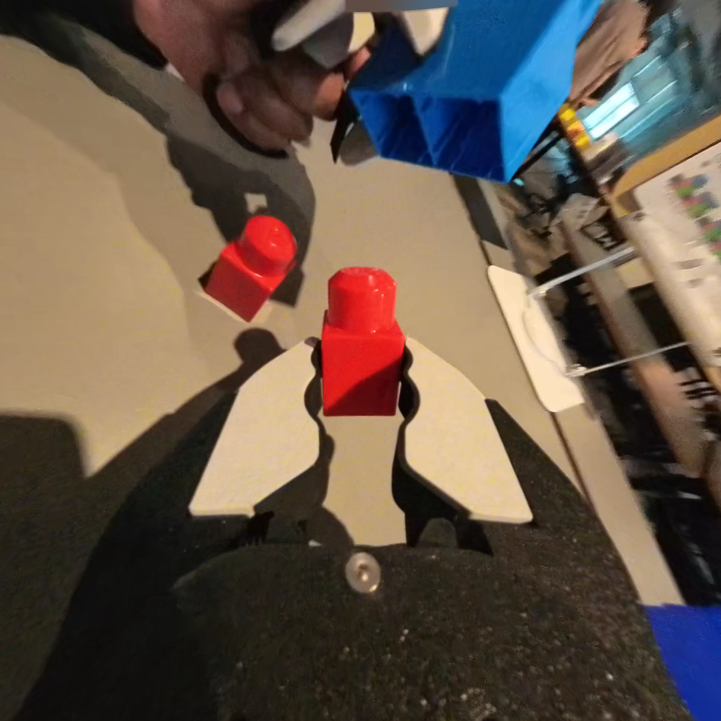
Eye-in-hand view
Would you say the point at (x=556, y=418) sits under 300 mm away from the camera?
No.
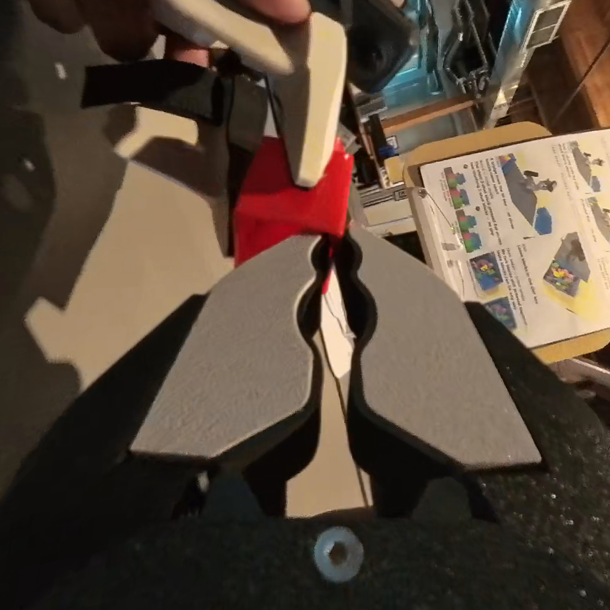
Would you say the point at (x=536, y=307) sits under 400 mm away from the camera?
No.
